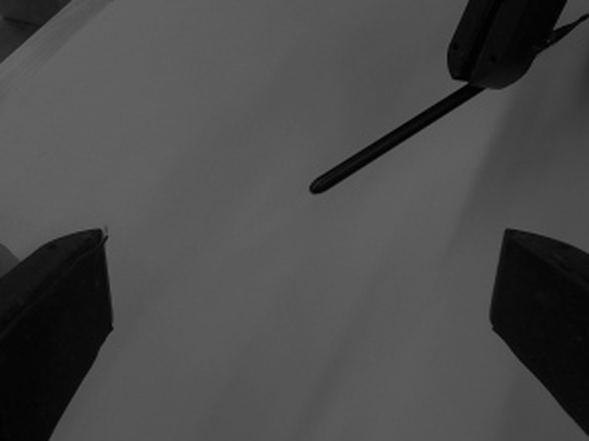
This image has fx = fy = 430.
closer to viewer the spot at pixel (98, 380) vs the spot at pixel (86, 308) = spot at pixel (86, 308)
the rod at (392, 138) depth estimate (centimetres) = 16.4
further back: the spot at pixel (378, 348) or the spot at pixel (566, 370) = spot at pixel (378, 348)
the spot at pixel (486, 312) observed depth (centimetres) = 21.1
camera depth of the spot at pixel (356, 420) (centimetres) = 19.2
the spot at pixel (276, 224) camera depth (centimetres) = 25.4
